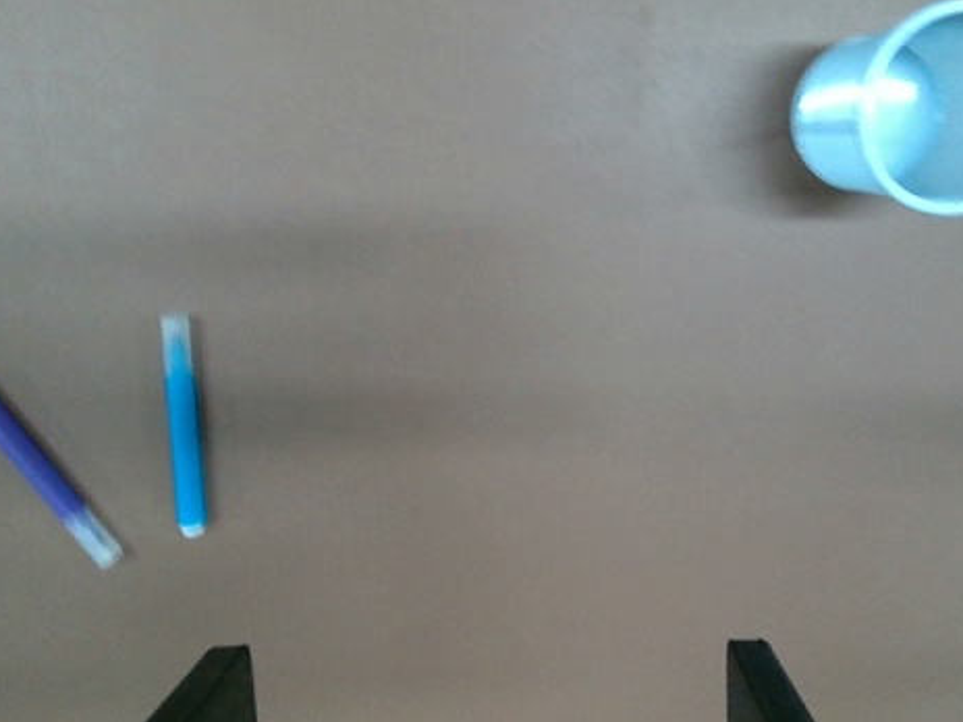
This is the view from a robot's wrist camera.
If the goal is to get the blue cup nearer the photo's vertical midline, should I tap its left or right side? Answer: right
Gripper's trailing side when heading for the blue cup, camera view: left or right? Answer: left
